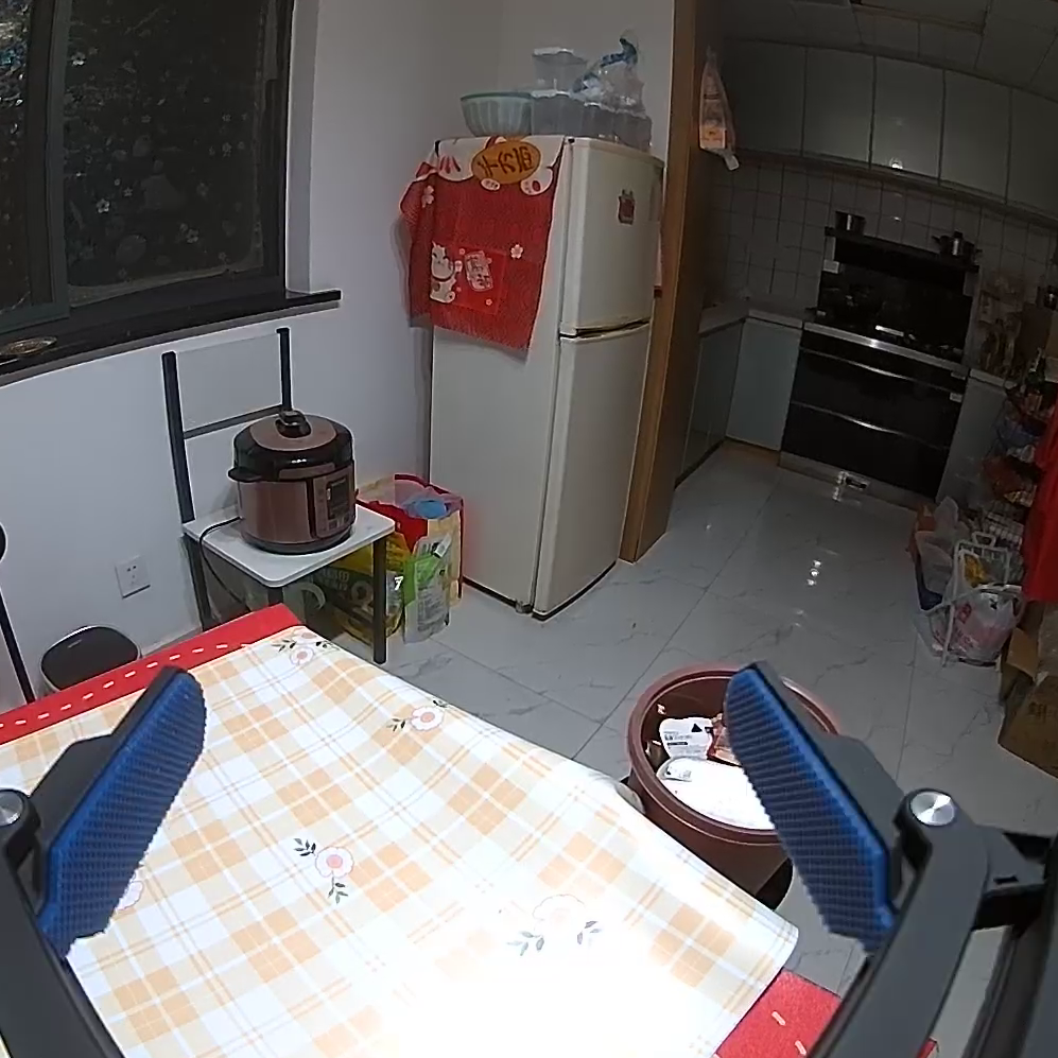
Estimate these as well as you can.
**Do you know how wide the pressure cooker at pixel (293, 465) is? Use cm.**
Roughly 25.8 centimeters.

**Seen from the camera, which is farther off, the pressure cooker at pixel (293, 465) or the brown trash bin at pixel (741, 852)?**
The pressure cooker is the more distant one.

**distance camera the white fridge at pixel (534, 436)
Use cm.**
Close to 175.4 centimeters.

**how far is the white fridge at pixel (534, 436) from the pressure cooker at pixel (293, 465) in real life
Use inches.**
About 27.4 inches, straight-line.

